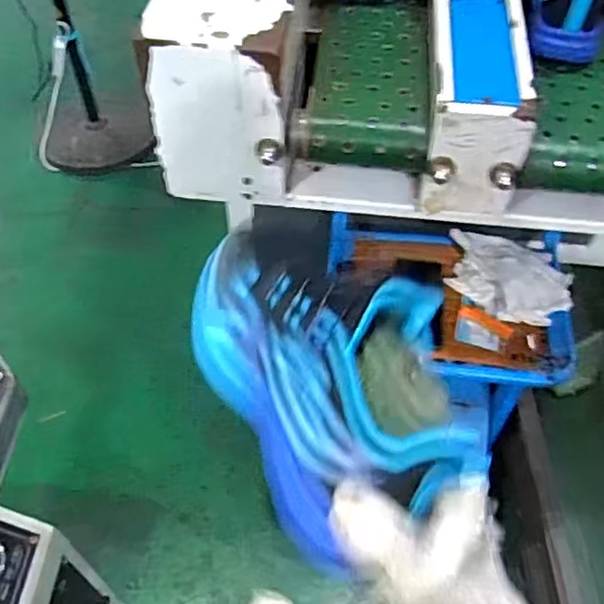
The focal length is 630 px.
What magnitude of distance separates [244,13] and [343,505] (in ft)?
1.718

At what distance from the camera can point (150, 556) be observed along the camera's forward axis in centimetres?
131.7

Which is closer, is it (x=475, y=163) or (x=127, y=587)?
(x=475, y=163)

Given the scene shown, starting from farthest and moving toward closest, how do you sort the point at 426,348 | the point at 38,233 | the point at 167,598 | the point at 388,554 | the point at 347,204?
the point at 38,233
the point at 167,598
the point at 347,204
the point at 426,348
the point at 388,554

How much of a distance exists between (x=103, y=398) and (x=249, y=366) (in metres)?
1.231

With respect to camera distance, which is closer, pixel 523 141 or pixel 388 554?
pixel 388 554

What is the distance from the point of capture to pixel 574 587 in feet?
3.507

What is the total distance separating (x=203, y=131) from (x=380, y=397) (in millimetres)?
455

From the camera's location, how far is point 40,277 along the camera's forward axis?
1902 millimetres

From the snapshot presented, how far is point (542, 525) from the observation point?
115.3cm

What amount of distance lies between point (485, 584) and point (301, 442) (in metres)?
0.127

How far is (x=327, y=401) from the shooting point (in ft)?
1.175

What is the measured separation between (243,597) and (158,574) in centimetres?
18.3

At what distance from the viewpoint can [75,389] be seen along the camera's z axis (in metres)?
1.568

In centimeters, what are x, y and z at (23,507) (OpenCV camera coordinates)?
(-62.4, 46.1, 141.3)

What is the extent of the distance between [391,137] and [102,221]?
1495 mm

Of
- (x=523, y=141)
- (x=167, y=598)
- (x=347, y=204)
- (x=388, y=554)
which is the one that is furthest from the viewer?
(x=167, y=598)

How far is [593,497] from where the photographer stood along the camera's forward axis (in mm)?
1235

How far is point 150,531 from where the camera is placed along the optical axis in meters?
1.350

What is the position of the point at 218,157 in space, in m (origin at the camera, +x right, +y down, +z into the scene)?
(-0.096, -0.166, 0.726)

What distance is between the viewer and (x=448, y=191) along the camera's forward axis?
0.729 metres

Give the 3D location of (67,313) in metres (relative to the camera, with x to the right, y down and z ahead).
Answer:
(-0.706, 0.035, 1.901)

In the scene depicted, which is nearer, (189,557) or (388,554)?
(388,554)
